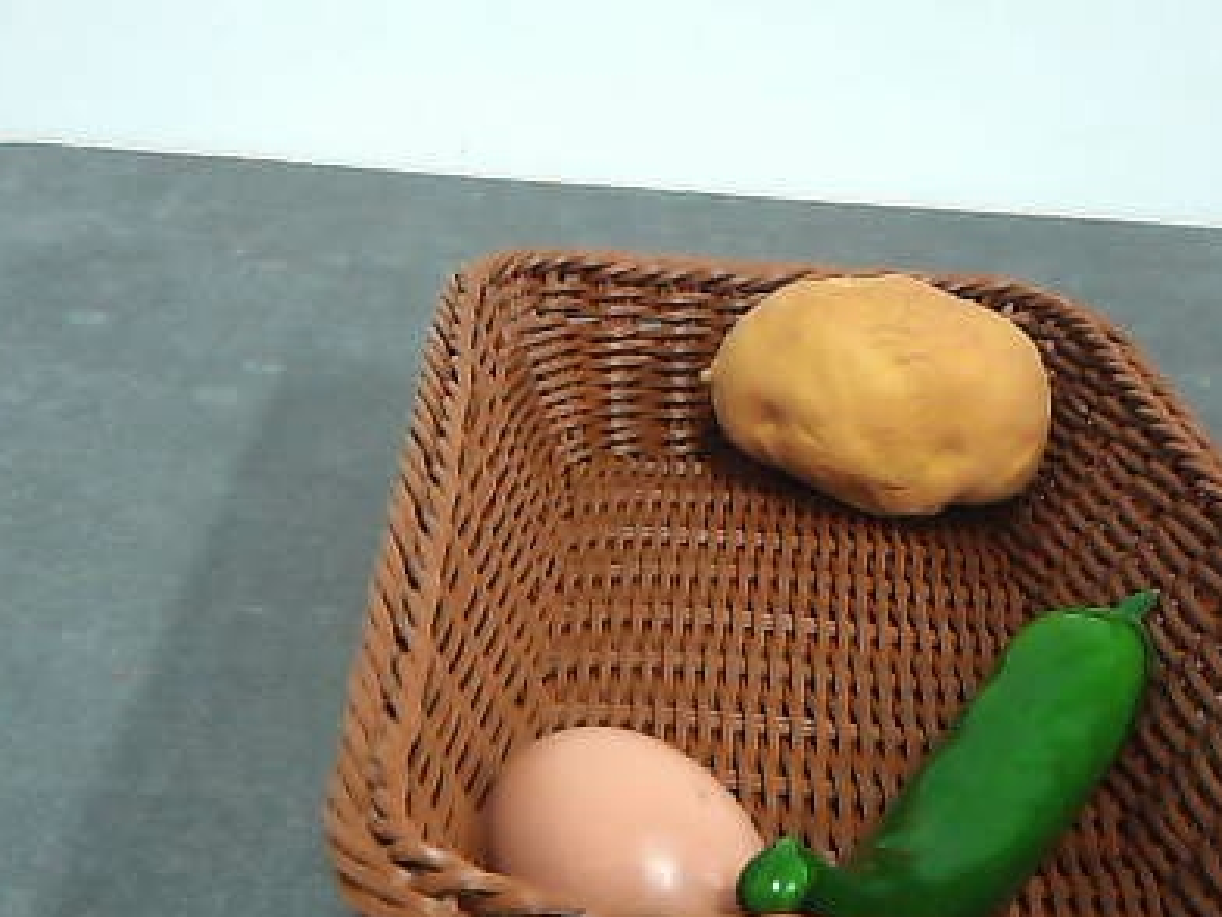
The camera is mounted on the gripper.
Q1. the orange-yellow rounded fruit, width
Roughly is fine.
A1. roughly 63 millimeters

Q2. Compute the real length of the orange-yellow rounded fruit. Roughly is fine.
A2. Approximately 91 millimeters.

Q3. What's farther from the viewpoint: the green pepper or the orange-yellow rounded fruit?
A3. the orange-yellow rounded fruit

